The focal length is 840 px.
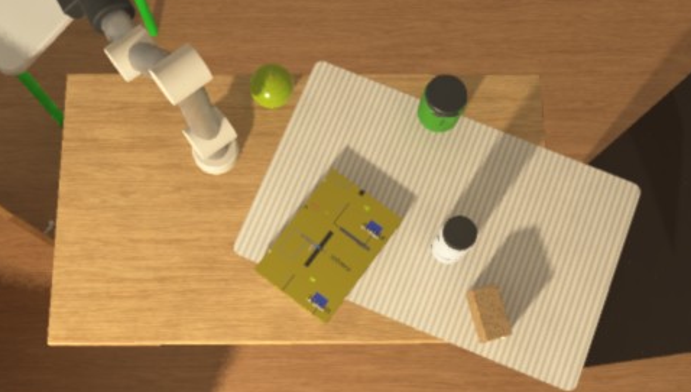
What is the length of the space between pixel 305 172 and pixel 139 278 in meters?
0.351

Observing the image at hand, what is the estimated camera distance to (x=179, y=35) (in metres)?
2.499

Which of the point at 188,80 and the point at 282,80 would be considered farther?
the point at 282,80

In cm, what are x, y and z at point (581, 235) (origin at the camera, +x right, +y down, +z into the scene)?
(42.7, 7.1, 152.5)

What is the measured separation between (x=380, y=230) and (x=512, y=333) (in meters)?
0.285

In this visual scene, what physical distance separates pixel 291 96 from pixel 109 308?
498mm

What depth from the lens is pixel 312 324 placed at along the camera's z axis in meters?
1.467

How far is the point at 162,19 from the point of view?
2510mm

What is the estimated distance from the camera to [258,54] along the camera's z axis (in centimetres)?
249.4

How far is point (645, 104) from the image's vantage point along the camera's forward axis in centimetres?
250.3

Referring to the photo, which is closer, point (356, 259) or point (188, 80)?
point (188, 80)

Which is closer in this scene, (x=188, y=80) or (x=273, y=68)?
(x=188, y=80)

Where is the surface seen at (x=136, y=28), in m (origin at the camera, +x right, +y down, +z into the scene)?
(-0.328, -0.263, 1.312)

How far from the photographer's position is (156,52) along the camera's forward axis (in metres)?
1.257

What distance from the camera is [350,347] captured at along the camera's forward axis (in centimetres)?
229.5

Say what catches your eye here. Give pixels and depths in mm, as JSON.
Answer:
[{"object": "jar", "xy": [443, 103], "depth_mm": 1465}, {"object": "box", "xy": [489, 313], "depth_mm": 1422}, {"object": "book", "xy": [328, 246], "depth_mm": 1476}]

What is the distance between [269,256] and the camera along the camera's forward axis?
146.8cm

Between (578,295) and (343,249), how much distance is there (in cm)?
42.7
